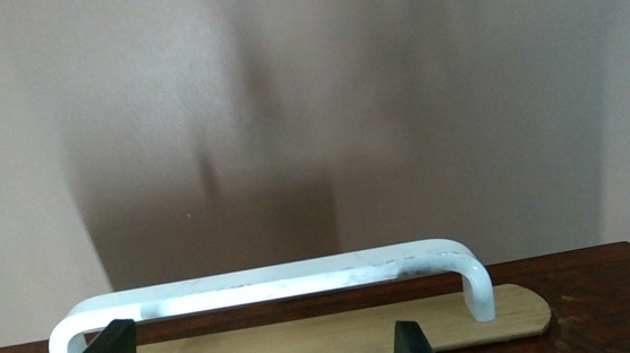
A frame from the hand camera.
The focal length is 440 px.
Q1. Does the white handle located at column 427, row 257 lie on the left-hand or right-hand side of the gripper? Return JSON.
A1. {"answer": "right"}

